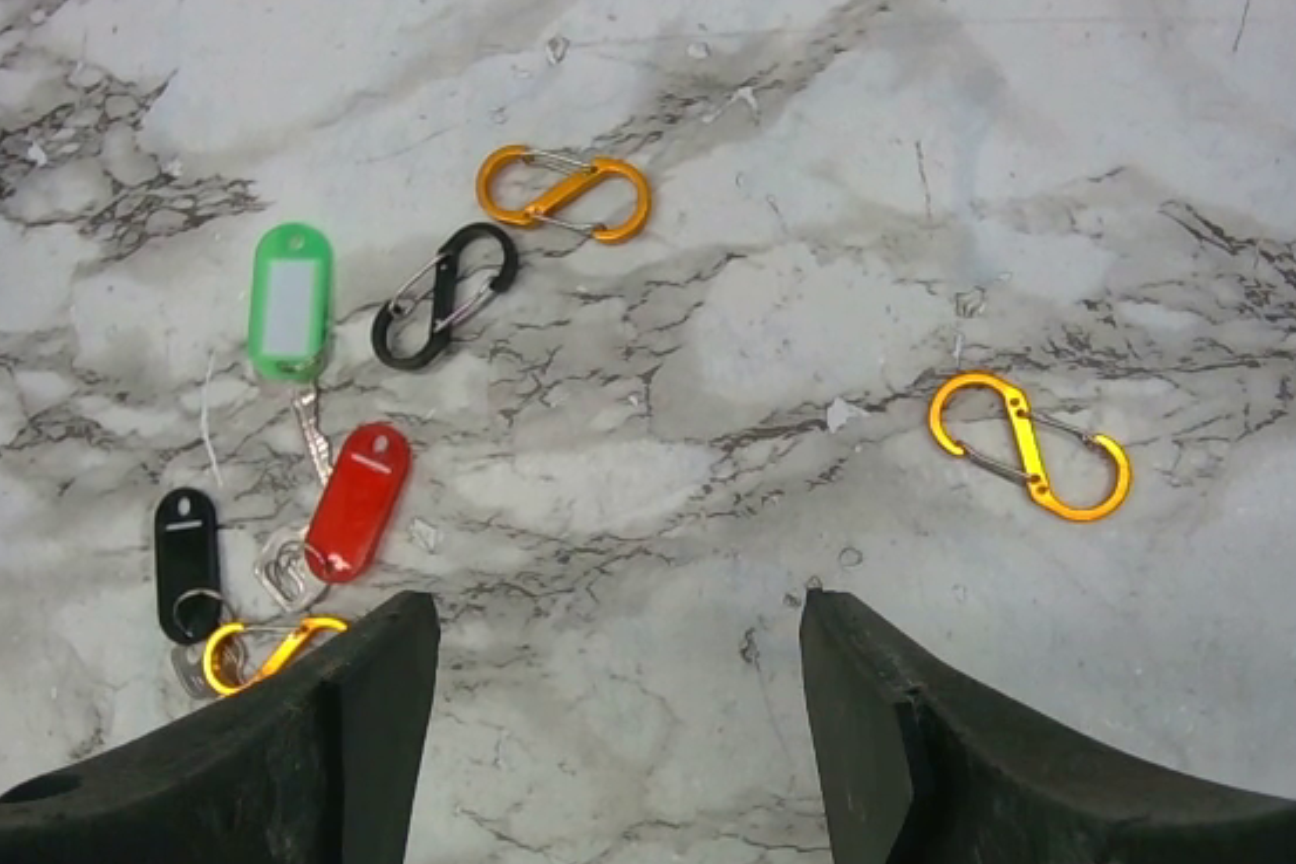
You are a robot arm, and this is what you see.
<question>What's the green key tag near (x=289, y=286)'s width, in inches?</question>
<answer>1.0 inches</answer>
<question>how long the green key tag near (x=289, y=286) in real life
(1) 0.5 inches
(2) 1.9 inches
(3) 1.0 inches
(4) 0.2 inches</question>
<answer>2</answer>
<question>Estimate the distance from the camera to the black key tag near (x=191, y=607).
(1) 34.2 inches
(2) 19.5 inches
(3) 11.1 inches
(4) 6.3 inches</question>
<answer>3</answer>
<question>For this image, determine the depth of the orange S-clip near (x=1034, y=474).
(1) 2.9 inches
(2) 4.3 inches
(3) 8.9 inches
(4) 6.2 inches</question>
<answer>3</answer>
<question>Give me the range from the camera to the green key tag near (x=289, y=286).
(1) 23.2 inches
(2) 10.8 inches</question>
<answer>2</answer>
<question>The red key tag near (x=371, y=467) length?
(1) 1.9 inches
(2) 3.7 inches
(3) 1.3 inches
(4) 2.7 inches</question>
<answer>1</answer>
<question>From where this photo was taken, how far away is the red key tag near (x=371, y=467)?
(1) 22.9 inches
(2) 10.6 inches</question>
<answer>2</answer>
